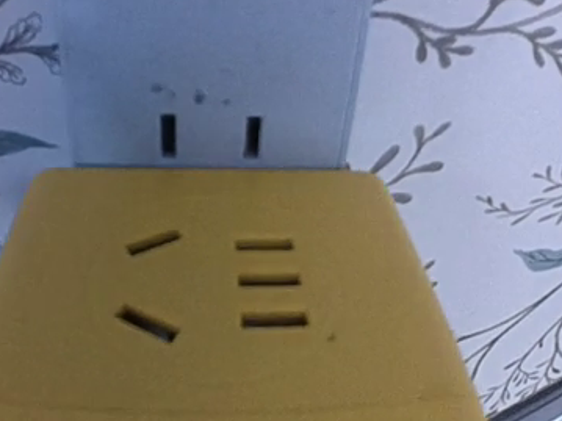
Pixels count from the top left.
<question>Which of the yellow adapter cube near (208, 371) and the spot at (327, 223) is at the front, depth-wise?</question>
<answer>In the comparison between the yellow adapter cube near (208, 371) and the spot at (327, 223), the closer to the camera is the yellow adapter cube near (208, 371).</answer>
<question>Can you tell how far the spot at (423, 296) is from the camera?</question>
<answer>The photo places the spot at (423, 296) at a depth of 2.6 inches.</answer>
<question>Compute the depth of the spot at (324, 111) in camera coordinates.</question>
<answer>The spot at (324, 111) appears at a camera distance of 3.1 inches.</answer>
<question>Say the depth of the spot at (365, 22).</question>
<answer>The distance between the lens and the spot at (365, 22) is 2.8 inches.</answer>
<question>Is the separation between the spot at (271, 28) and the camera under 2 inches?</question>
<answer>No.</answer>
<question>Guess how far the spot at (312, 121) is from the lens.</question>
<answer>The depth of the spot at (312, 121) is 3.1 inches.</answer>
<question>How far is the spot at (152, 108) from where the picture was taken?</question>
<answer>The range from the camera to the spot at (152, 108) is 2.9 inches.</answer>
